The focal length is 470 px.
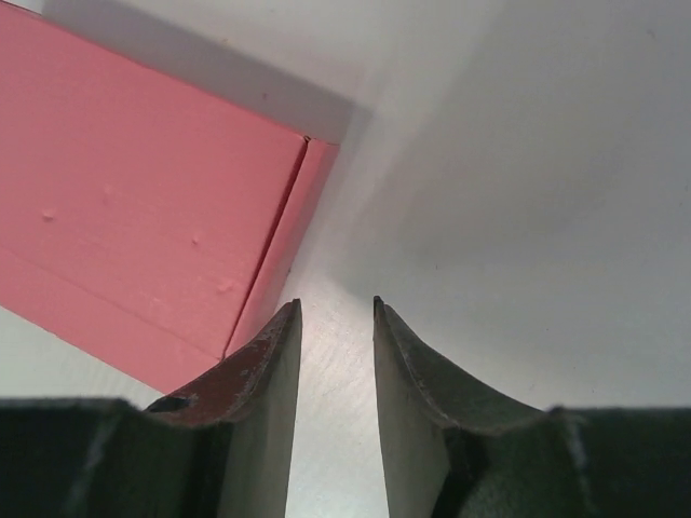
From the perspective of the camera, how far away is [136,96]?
146mm

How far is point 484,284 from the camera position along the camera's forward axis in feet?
0.523

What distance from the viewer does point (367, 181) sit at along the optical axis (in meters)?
0.161

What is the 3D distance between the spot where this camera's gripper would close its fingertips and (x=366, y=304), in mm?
23

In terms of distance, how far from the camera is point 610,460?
0.031 meters

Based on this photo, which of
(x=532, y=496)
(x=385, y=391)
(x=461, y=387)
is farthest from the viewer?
(x=385, y=391)

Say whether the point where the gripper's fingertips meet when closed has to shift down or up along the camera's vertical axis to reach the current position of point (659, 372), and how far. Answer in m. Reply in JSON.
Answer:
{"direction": "down", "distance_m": 0.021}

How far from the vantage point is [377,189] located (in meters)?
0.161

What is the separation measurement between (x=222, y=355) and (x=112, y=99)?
9.1 centimetres

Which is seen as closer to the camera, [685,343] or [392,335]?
[392,335]

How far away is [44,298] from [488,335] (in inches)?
6.32

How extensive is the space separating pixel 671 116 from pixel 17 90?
20.8 cm

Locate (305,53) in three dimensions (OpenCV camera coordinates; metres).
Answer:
(-0.014, -0.069, 0.156)

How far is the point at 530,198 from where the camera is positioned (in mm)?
150

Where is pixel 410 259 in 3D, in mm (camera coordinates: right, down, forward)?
(23, 0, 163)

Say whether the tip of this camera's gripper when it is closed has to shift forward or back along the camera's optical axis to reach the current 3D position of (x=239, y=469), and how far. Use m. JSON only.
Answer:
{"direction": "back", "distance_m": 0.094}

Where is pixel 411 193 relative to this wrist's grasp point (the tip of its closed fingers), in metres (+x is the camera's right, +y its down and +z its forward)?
(0.025, -0.039, 0.009)

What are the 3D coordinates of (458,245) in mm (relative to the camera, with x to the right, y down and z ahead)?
(38, -5, 159)

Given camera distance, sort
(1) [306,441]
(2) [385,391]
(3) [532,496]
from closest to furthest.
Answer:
(3) [532,496] < (2) [385,391] < (1) [306,441]

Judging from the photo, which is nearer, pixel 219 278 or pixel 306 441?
pixel 219 278

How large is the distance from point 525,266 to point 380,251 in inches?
1.92

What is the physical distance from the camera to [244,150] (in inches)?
5.61

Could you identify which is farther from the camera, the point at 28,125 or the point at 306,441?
the point at 306,441

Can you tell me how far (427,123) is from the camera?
0.501ft

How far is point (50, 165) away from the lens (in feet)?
0.513

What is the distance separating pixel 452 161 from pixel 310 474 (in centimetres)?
13.6

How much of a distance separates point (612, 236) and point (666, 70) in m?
0.050
